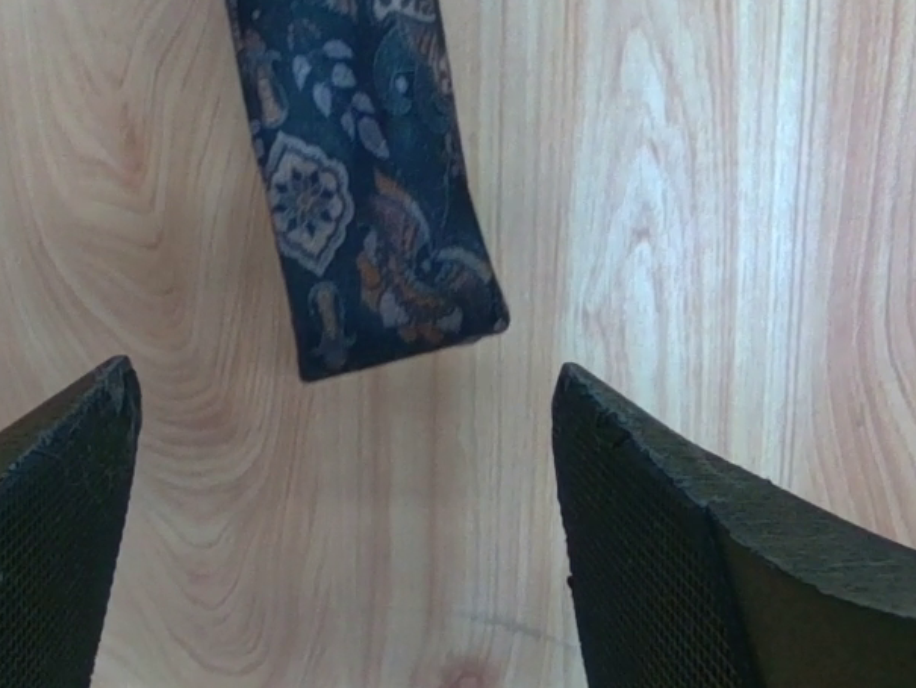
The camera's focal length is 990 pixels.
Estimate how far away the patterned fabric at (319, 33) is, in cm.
16.0
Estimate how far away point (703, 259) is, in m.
0.177
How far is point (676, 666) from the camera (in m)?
0.092
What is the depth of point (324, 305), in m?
0.154
